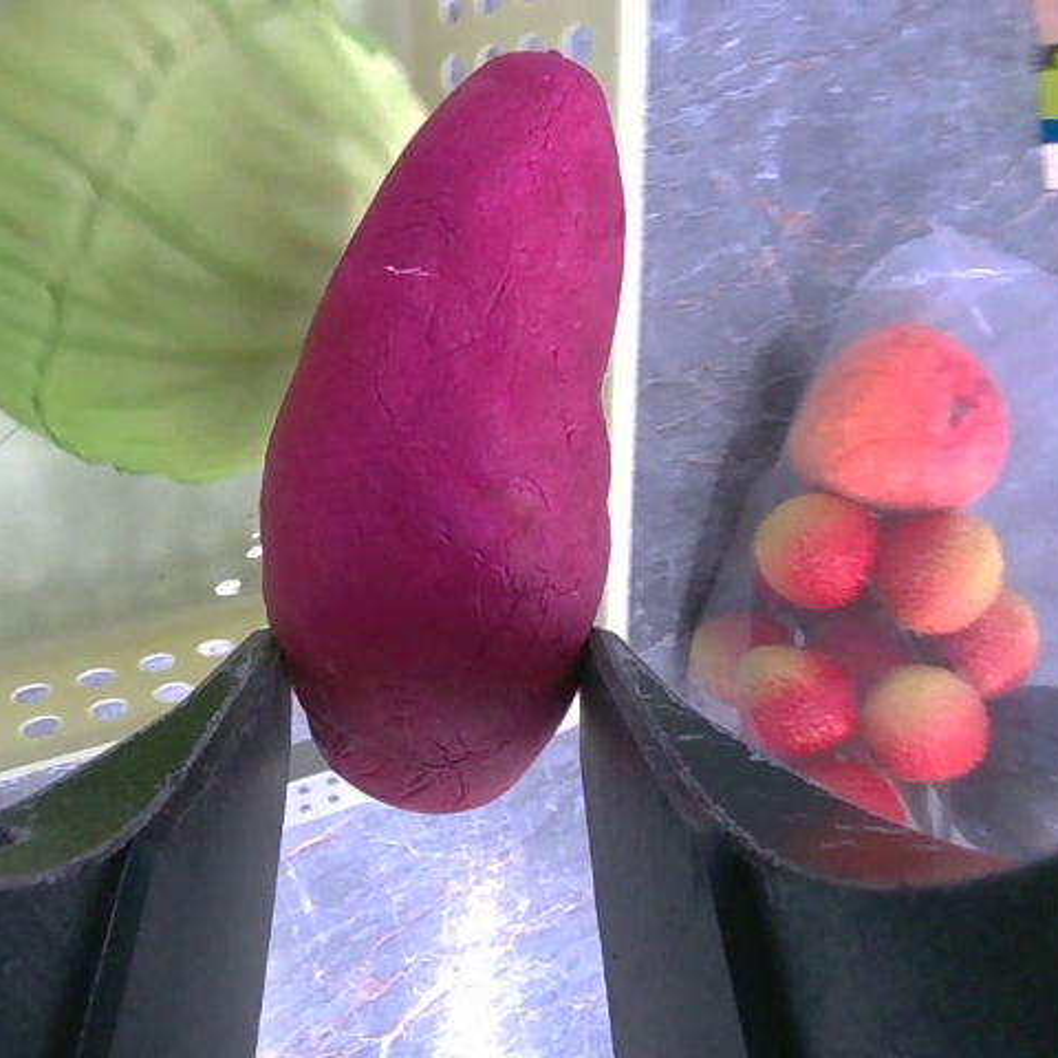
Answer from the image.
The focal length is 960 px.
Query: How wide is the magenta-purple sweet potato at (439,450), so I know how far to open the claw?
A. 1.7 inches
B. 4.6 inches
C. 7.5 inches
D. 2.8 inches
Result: A. 1.7 inches
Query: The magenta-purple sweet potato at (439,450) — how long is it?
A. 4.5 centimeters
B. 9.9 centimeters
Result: B. 9.9 centimeters
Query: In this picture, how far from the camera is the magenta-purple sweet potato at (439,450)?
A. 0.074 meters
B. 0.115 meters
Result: B. 0.115 meters
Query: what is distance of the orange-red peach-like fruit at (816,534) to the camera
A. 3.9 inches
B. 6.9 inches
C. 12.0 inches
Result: C. 12.0 inches
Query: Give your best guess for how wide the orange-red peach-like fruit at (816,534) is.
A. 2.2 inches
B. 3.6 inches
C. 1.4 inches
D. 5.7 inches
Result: C. 1.4 inches
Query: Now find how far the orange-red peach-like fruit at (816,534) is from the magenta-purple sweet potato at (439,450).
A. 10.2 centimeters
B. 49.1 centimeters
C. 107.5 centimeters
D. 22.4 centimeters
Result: D. 22.4 centimeters
